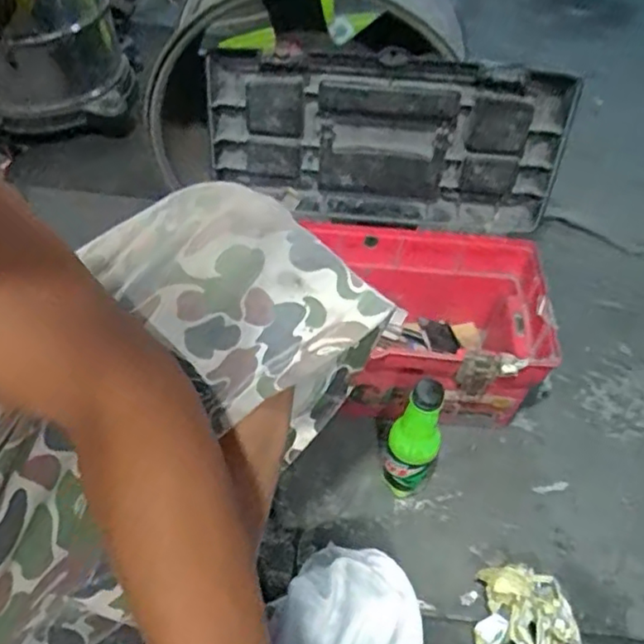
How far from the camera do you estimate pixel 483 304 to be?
86.3 cm

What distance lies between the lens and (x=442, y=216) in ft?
2.783

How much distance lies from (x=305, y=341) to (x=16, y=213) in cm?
19.5

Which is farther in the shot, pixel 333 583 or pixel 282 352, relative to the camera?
pixel 333 583

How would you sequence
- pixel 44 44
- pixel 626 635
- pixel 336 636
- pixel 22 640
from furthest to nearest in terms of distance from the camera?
pixel 44 44, pixel 626 635, pixel 336 636, pixel 22 640

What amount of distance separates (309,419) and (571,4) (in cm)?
152.6

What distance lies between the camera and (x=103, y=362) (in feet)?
0.937

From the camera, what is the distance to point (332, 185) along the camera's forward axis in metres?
0.824

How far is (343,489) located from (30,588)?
46.9 centimetres

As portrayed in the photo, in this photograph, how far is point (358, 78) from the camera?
2.425 feet

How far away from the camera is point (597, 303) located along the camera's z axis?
1011mm

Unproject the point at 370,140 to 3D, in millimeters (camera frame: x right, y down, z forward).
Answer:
(62, -234, 806)

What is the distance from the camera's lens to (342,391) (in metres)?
0.499

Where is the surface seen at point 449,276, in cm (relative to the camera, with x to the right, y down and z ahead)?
(17.3, -6.1, 85.5)

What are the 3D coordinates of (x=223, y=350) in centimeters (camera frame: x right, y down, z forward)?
(-6.1, 1.8, 38.9)

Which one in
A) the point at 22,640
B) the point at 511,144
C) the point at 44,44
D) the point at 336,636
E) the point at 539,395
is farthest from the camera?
the point at 44,44

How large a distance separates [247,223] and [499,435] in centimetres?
56.6

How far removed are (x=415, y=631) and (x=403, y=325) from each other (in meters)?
0.449

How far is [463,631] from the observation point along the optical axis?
2.191ft

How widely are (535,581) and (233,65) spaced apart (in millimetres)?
675

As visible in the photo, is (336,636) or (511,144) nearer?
(336,636)

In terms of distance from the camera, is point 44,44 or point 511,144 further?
point 44,44

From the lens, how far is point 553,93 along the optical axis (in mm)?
724
